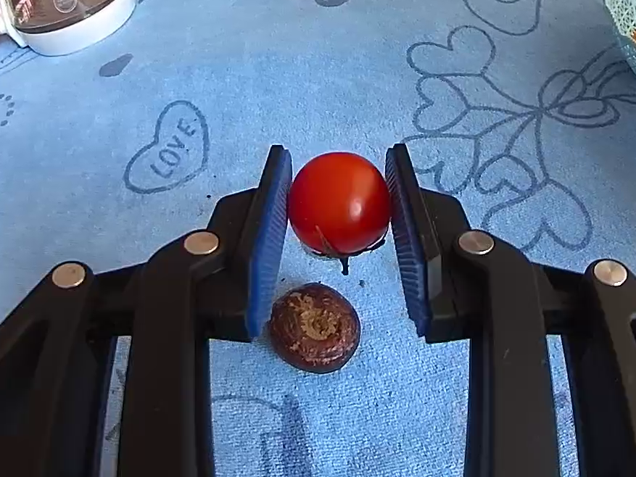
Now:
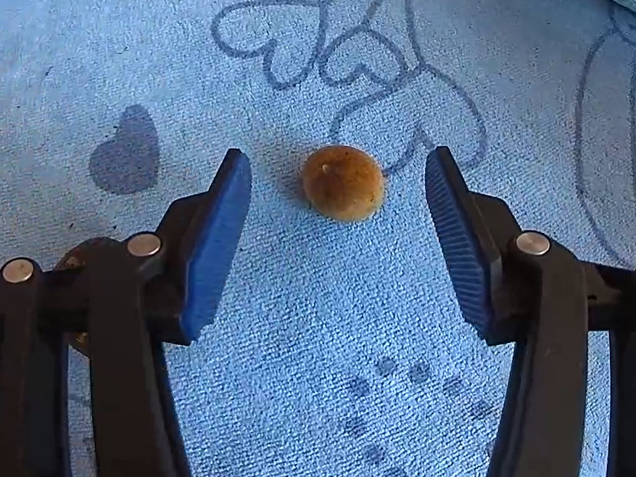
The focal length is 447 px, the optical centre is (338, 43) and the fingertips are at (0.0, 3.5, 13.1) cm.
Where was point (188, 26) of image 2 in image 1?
[377, 150]
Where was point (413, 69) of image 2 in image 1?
[541, 182]
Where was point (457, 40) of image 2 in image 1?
[573, 161]
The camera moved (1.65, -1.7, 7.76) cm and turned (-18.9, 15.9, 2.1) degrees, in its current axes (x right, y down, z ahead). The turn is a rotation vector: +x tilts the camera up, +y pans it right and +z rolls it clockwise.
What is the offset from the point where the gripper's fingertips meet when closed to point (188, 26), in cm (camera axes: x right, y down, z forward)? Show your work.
Match in image 1: (377, 150)
Lens distortion: too large to triangulate
Depth by eye ≈ 19.5 cm
Right of the camera ≈ -6.8 cm
Down from the camera ≈ -0.8 cm
From the fingertips = (right, down, depth) − fingertips = (-6.8, -0.8, 19.5) − (0.0, 3.5, 13.1) = (-6.8, -4.3, 6.4) cm
Would the fingertips close on that exact spot? no
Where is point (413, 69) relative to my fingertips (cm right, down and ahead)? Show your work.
Match in image 1: (541, 182)
Lens distortion: too large to triangulate
Depth by eye ≈ 19.1 cm
Right of the camera = (x − centre x) × depth ÷ focal length = (413 − 338) × 19.1 ÷ 447 = 3.2 cm
Down from the camera = (y − centre y) × depth ÷ focal length = (69 − 43) × 19.1 ÷ 447 = 1.1 cm
From the fingertips = (right, down, depth) − fingertips = (3.2, 1.1, 19.1) − (0.0, 3.5, 13.1) = (3.2, -2.4, 6.0) cm
Would the fingertips close on that exact spot? no
